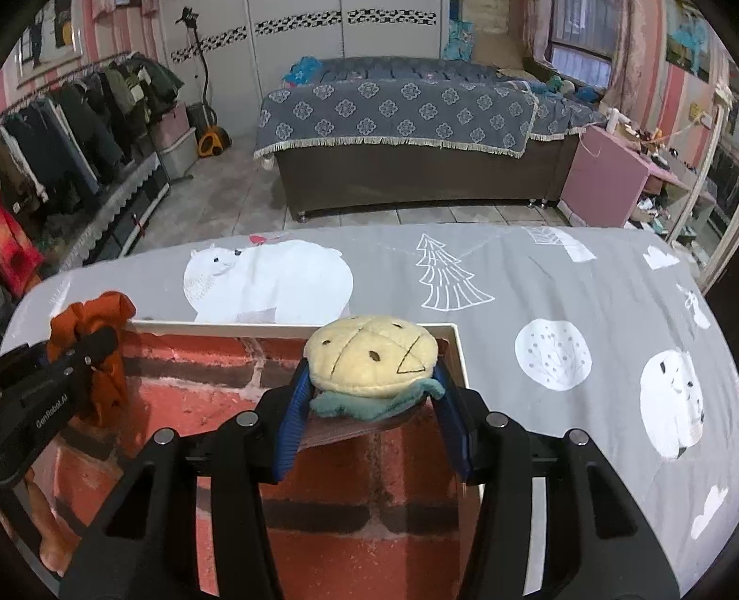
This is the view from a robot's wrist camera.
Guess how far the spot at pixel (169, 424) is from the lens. Roughly 14.6 cm.
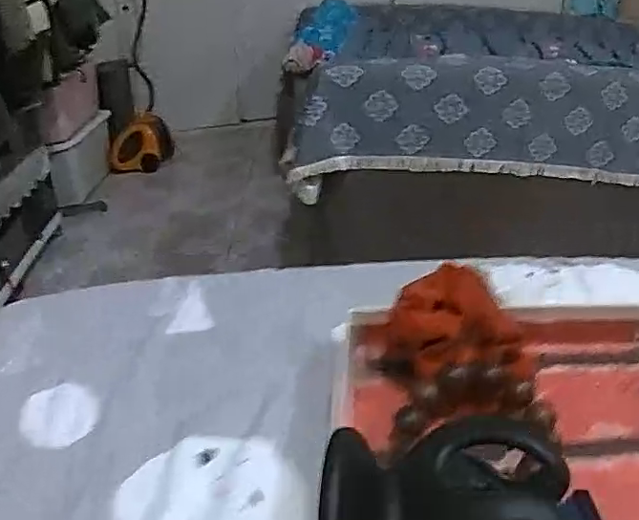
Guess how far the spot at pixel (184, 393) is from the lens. Roughly 37.5 cm.
